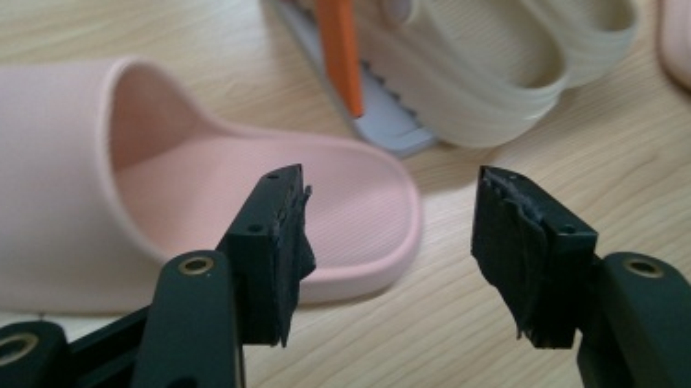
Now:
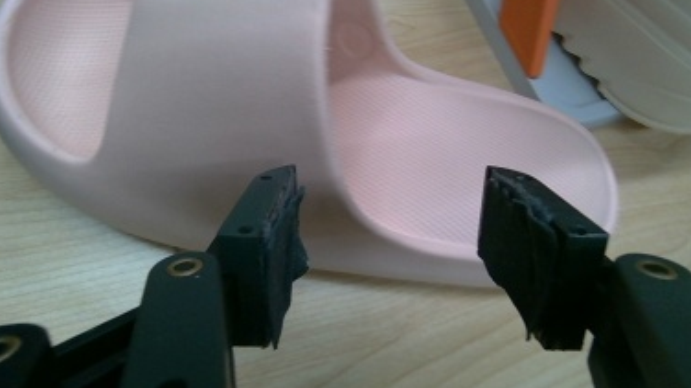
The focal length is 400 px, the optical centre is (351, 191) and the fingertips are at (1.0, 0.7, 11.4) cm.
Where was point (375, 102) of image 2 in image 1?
[204, 162]
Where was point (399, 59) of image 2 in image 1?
[220, 124]
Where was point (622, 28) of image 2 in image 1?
[414, 70]
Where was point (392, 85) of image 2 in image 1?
[217, 146]
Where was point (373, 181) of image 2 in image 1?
[201, 230]
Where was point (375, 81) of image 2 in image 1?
[203, 144]
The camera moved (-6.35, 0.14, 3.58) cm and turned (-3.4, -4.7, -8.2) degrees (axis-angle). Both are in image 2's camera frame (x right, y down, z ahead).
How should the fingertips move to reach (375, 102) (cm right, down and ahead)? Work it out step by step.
In image 1: (204, 162)
Lens distortion: small
Corrected for the turn = (204, 162) rotated by (3.4, 4.7, 8.2) degrees = (246, 121)
Disparity in x = 246 - 375 = -129 px
Pixels from centre = 246 - 351 = -105 px
Depth = (focal length · move right - pixels from centre · move ahead) / disparity = (400 · (-6.35) - (-105) · 3.58) / (-129) = (-2540 - (-375.9)) / (-129) = -2164.1 / (-129) = 16.8 cm
Right of the camera = (x - centre x) · depth / focal length = (375 - 351) · 16.8 / 400 = 1.0 cm
Down from the camera = (y - centre y) · depth / focal length = (102 - 191) · 16.8 / 400 = -3.7 cm
From the fingertips = (right, down, depth) - fingertips = (1.0, -3.7, 16.8) - (1.0, 0.7, 11.4) = (0.0, -4.4, 5.4) cm
Between the fingers? no
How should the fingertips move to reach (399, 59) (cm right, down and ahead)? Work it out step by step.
In image 1: (220, 124)
Lens distortion: small
Corrected for the turn = (220, 124) rotated by (3.4, 4.7, 8.2) degrees = (266, 86)
Disparity in x = 266 - 399 = -133 px
Pixels from centre = 266 - 351 = -85 px
Depth = (focal length · move right - pixels from centre · move ahead) / disparity = (400 · (-6.35) - (-85) · 3.58) / (-133) = (-2540 - (-304.3)) / (-133) = -2235.7 / (-133) = 16.8 cm
Right of the camera = (x - centre x) · depth / focal length = (399 - 351) · 16.8 / 400 = 2.0 cm
Down from the camera = (y - centre y) · depth / focal length = (59 - 191) · 16.8 / 400 = -5.5 cm
From the fingertips = (right, down, depth) - fingertips = (2.0, -5.5, 16.8) - (1.0, 0.7, 11.4) = (1.0, -6.2, 5.4) cm
Between the fingers? no
